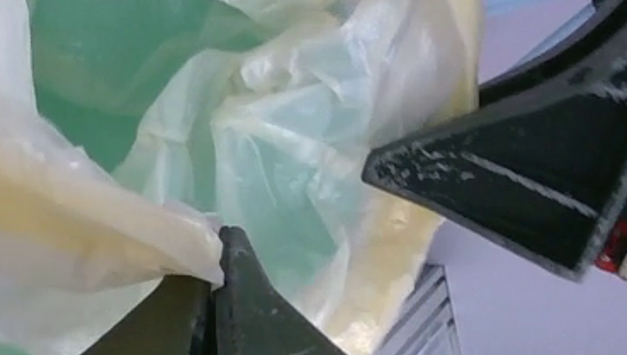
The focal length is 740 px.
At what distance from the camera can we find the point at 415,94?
26.8 centimetres

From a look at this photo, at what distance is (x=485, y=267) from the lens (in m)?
0.932

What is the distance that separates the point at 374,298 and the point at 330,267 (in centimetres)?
2.1

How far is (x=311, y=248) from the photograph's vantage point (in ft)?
0.811

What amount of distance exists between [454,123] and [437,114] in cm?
1.2

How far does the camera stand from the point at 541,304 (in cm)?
91.2

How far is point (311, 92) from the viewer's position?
252 mm

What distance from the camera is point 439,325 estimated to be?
37.00 inches

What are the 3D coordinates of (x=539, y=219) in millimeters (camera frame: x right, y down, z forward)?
(74, 14, 256)

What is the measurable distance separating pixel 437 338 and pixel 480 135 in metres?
0.723

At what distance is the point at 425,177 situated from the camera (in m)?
0.264

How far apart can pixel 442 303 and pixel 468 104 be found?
713 millimetres

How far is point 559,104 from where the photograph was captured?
0.796 ft

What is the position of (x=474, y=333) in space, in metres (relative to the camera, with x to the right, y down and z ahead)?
(0.200, 0.197, 0.971)

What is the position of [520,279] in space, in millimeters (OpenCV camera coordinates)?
(241, 120, 913)

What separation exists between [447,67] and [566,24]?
1.778 ft

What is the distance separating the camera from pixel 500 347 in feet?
3.145
